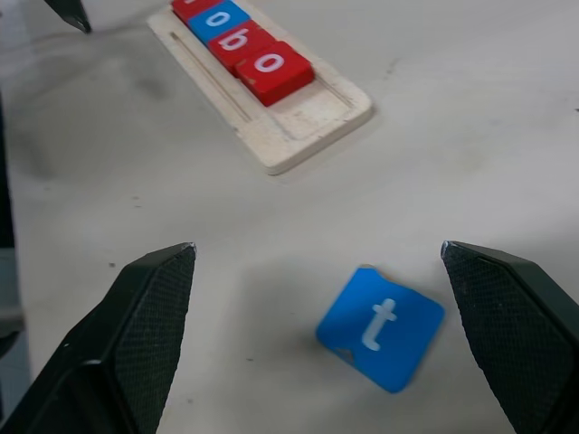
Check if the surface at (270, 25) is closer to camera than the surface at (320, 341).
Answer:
no
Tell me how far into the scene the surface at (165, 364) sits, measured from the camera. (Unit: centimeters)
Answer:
7.6 cm
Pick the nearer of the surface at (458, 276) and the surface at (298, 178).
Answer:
the surface at (458, 276)
